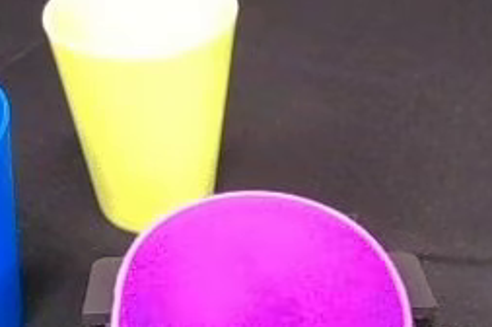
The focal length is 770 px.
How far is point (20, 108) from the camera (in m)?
0.350
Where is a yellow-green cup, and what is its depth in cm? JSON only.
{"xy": [148, 148], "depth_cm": 24.7}
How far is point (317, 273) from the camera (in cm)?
18.6
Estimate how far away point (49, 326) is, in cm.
24.7
